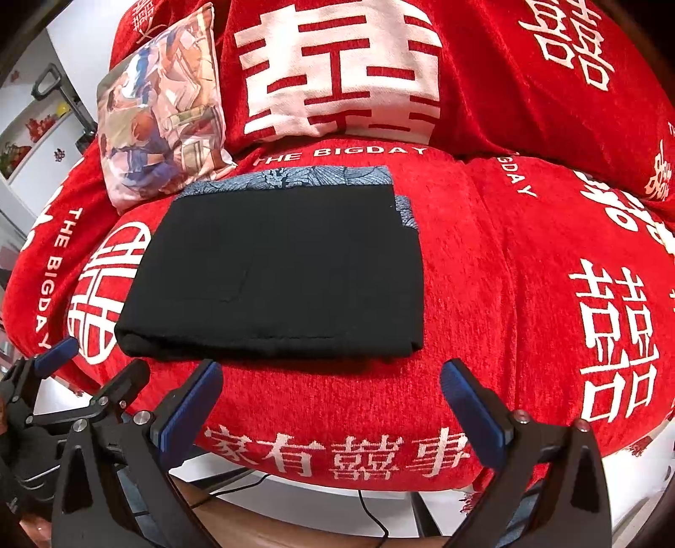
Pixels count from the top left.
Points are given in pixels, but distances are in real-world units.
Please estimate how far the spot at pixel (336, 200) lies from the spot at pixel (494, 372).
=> approx 22.6 centimetres
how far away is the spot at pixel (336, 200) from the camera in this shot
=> Somewhere near 22.7 centimetres.
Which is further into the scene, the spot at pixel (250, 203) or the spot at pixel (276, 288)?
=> The spot at pixel (250, 203) is the more distant one.
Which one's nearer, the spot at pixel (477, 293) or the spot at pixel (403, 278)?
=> The spot at pixel (403, 278) is closer.
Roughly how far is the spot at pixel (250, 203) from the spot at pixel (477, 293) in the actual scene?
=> 25.0 centimetres or so.
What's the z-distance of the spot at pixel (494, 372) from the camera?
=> Looks like 20.9 centimetres.
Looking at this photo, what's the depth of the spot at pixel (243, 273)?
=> Approximately 20.2 centimetres.
